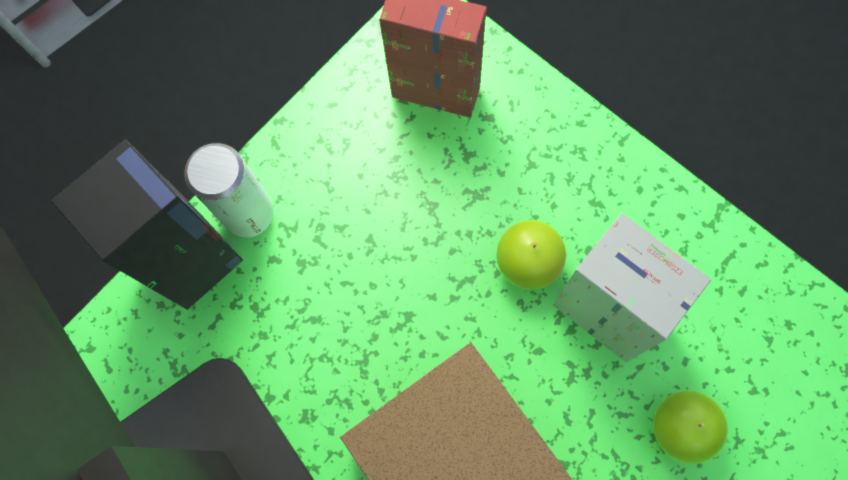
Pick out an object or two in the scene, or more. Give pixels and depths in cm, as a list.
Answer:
- can (229, 189): 72.3 cm

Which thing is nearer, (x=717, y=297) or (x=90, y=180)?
(x=90, y=180)

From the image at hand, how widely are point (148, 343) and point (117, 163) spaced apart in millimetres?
242

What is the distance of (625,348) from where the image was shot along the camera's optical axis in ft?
2.50

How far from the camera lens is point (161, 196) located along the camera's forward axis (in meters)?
0.64

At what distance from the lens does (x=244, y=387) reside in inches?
31.50

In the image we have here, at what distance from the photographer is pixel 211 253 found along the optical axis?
2.526 ft

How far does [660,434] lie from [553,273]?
6.82 inches

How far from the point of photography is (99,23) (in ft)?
6.44

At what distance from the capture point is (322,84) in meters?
0.89

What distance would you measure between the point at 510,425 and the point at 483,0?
1.44 m

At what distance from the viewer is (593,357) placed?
80.7cm

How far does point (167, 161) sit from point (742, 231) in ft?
4.52

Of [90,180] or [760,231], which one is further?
[760,231]

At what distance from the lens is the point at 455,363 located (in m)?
0.72

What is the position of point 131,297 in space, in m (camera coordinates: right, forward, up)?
(-0.295, 0.837, -0.058)

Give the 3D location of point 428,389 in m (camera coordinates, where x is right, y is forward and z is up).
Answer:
(0.004, 0.711, -0.128)

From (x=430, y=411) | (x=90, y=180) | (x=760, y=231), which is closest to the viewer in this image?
(x=90, y=180)
